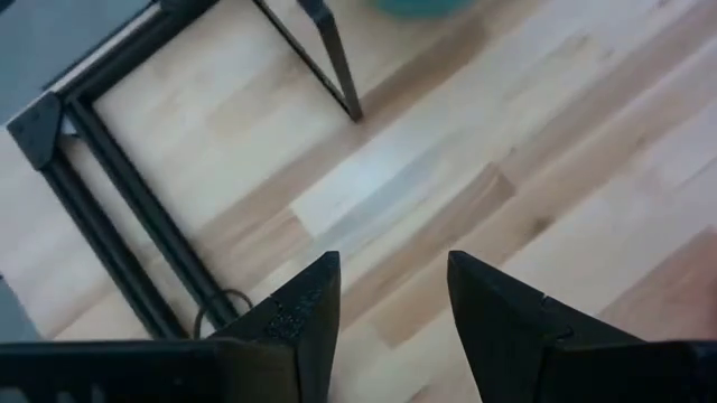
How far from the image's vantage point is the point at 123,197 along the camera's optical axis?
0.358 metres

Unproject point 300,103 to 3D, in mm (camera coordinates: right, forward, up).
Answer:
(-63, 375, 105)

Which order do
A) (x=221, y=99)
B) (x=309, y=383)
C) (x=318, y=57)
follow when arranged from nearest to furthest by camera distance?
(x=309, y=383), (x=318, y=57), (x=221, y=99)

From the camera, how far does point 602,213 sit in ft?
1.130

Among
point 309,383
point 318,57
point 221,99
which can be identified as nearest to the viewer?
point 309,383

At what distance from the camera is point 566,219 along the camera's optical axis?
346 millimetres

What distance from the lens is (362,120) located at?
14.54 inches

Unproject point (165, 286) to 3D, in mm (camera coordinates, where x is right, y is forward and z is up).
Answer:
(-197, 361, -81)

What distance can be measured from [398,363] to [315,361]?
0.300 m

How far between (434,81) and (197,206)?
0.274 metres

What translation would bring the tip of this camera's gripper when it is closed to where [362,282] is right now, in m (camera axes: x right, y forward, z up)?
(-0.009, 0.244, -0.057)

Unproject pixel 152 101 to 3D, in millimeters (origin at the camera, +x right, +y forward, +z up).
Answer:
(-224, 386, 111)

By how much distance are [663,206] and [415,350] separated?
274mm

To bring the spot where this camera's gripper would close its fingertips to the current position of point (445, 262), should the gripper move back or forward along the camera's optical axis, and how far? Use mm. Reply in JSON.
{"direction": "forward", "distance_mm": 240}

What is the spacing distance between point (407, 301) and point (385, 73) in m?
0.215

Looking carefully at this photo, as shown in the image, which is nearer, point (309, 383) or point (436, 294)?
point (309, 383)

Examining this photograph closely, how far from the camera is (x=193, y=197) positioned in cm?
37.2

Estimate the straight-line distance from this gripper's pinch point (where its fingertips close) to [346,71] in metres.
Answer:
0.184

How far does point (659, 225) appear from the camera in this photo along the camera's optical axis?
340mm

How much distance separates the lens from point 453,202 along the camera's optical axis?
35.5 centimetres

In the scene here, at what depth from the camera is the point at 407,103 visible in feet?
1.207

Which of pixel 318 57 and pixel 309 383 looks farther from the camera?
pixel 318 57

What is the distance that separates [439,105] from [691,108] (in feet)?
0.797

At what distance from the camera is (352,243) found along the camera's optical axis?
1.173 ft

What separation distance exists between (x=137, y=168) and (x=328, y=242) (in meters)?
0.218

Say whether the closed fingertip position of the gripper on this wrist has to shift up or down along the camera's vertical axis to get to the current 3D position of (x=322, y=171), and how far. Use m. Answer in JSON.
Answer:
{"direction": "up", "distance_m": 0.052}
